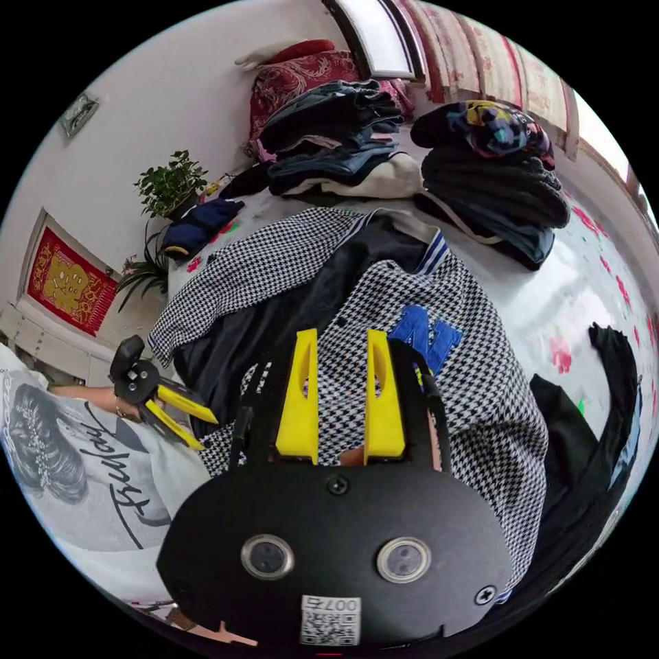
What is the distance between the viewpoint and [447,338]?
9.22 inches

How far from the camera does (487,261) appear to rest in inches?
11.81

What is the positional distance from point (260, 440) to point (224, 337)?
35.4 centimetres

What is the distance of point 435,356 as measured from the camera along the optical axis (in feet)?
0.759

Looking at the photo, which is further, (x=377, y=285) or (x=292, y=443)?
(x=377, y=285)

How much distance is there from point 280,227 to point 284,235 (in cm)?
2.2

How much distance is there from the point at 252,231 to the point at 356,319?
0.494 m

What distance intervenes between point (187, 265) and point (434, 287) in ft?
2.678

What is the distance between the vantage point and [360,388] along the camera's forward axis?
0.253m

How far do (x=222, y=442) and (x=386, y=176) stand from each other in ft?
2.473

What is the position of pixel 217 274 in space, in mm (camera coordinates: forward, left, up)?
(373, 242, 137)

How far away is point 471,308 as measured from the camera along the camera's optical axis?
235 mm

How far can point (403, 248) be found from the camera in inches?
12.10

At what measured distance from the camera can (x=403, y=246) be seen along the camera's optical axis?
12.14 inches

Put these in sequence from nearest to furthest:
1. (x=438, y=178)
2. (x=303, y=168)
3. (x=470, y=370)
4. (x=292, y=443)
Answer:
1. (x=292, y=443)
2. (x=470, y=370)
3. (x=438, y=178)
4. (x=303, y=168)

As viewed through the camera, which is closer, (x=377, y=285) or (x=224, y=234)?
(x=377, y=285)

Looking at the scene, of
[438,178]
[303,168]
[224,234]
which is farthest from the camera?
[224,234]

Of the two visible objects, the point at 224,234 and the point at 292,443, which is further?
the point at 224,234

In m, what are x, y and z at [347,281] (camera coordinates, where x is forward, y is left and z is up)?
(0.320, -0.035, 0.094)

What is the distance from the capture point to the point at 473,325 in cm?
22.4

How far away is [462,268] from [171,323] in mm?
624

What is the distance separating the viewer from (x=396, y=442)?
0.060m

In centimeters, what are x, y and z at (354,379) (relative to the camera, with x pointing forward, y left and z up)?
(26.2, -3.8, -5.9)
